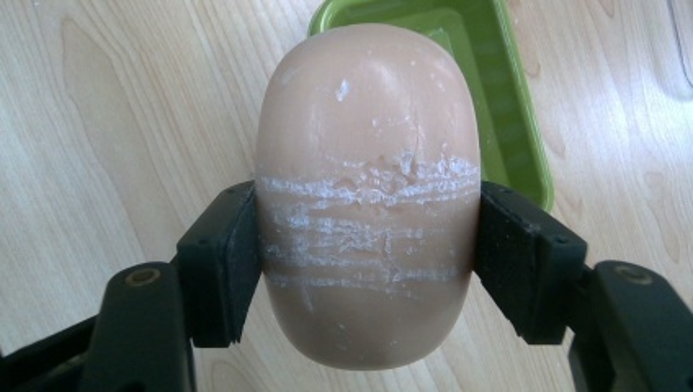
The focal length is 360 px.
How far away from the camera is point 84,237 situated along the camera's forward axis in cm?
16.3

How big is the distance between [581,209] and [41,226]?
28.5 centimetres

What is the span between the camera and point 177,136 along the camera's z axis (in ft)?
0.55

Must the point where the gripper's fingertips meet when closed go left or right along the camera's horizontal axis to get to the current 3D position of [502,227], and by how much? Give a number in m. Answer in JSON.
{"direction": "right", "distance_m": 0.026}

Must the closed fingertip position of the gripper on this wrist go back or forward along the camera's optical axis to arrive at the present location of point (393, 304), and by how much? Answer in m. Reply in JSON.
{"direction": "back", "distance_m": 0.034}

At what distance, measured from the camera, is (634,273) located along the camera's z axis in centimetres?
6.7

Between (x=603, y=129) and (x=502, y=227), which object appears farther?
(x=603, y=129)

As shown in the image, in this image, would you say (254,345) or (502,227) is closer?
(502,227)

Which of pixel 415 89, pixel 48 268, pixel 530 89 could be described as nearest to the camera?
pixel 415 89

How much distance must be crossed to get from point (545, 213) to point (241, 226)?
6.6cm

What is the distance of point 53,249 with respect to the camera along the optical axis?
16.0cm

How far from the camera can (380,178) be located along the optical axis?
0.239ft

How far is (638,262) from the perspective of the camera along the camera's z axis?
22.5 cm

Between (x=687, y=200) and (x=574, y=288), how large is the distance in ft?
0.79

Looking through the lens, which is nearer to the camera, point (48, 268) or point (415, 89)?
point (415, 89)

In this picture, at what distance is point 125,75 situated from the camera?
0.16m

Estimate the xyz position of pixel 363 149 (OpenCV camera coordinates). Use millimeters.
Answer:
(4, -9, 72)

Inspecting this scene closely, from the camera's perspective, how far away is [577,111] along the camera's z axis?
8.34 inches

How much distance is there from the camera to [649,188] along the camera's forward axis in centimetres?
22.4

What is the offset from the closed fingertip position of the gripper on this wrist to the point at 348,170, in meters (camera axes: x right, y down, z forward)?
(-0.008, -0.012, -0.040)

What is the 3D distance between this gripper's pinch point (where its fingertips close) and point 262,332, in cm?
10.5

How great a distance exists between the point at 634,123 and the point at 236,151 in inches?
9.44

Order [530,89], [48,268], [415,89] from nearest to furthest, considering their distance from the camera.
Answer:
[415,89] < [48,268] < [530,89]

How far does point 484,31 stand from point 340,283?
0.498ft

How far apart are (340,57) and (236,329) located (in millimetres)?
59

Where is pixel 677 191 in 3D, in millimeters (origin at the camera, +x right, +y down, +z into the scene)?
(214, -2, 228)

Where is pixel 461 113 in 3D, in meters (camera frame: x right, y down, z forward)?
(0.025, -0.018, 0.078)
